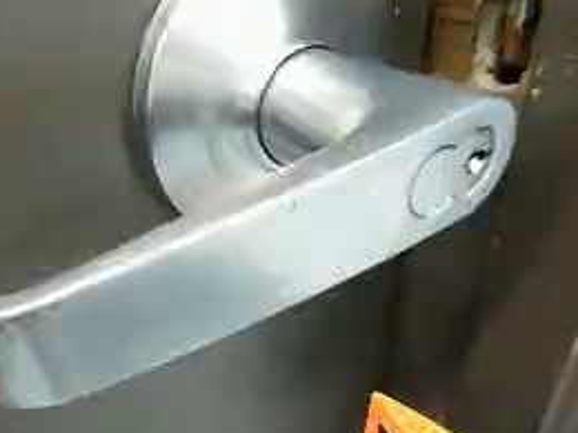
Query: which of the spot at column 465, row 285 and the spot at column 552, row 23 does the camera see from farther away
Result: the spot at column 465, row 285
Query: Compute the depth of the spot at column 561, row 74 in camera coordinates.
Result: 170 mm
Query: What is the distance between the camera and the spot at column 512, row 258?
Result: 199 mm
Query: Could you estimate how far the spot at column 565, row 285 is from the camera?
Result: 190 mm
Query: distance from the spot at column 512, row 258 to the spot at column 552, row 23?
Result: 72 mm
